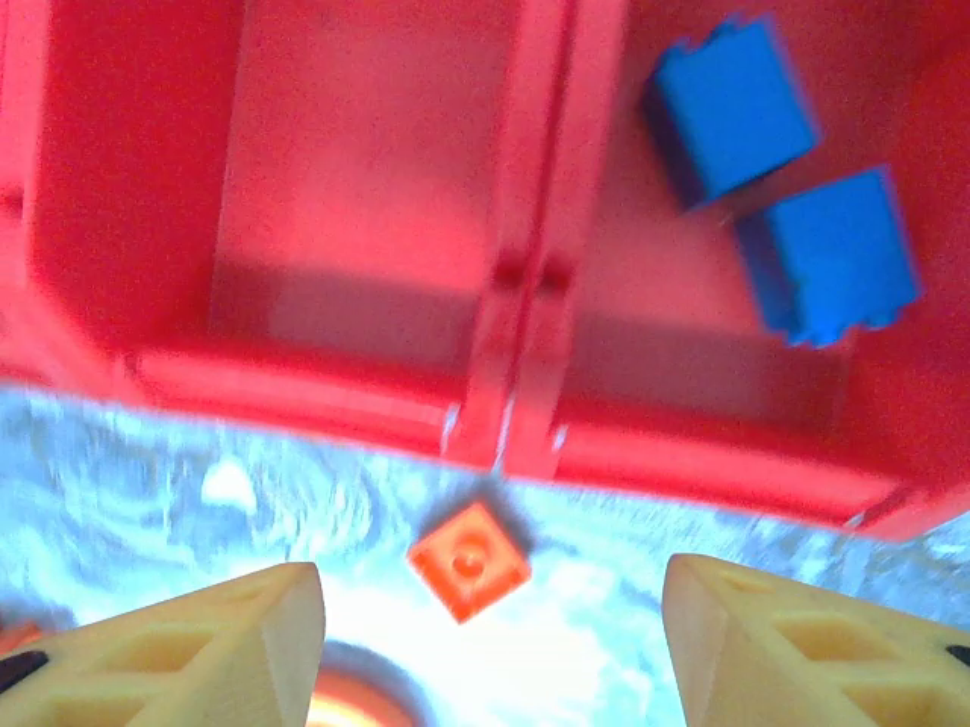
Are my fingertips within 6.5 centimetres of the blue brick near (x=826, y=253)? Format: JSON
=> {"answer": false}
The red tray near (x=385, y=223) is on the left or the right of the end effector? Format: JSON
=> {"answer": "left"}
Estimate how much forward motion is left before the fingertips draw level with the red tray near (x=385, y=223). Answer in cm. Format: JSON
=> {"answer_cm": 13.5}
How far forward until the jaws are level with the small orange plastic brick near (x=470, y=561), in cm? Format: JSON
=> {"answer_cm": 8.9}
